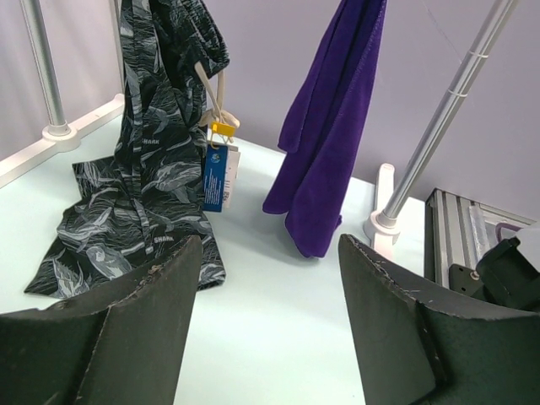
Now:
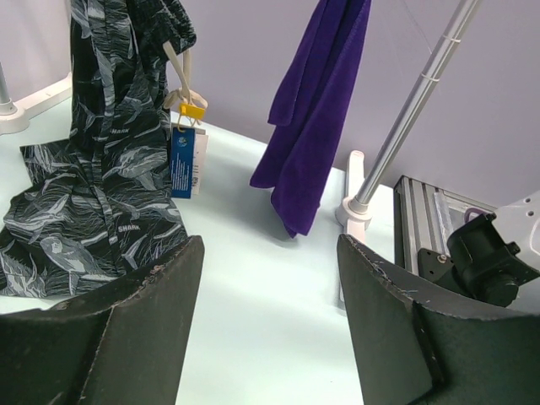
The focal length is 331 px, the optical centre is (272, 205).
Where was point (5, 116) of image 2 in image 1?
[61, 136]
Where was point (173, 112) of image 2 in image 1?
[208, 130]
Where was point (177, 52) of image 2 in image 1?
[208, 73]
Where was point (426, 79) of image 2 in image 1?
[453, 95]
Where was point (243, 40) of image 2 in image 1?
[273, 60]
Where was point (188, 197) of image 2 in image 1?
[219, 210]
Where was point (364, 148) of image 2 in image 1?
[394, 160]
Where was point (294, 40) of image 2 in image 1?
hidden
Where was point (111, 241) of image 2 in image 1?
[147, 251]
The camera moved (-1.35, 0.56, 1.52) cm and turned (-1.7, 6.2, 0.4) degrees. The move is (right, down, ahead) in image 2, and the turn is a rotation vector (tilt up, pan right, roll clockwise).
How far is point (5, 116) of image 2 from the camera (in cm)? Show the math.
Same point in image 1: (61, 136)
Lens distortion: small
With the camera's turn undone = (61, 136) rotated by (1.7, -6.2, -0.4) degrees = (4, 121)
Shift in y = 121 - 116 = 5 px, too small to triangulate
Depth ≈ 52.2 cm
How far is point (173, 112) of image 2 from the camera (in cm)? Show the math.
Same point in image 1: (208, 130)
Lens distortion: small
With the camera's turn undone = (208, 130) rotated by (1.7, -6.2, -0.4) degrees = (169, 118)
Shift in y = 118 - 112 = 6 px, too small to triangulate
Depth ≈ 53.1 cm
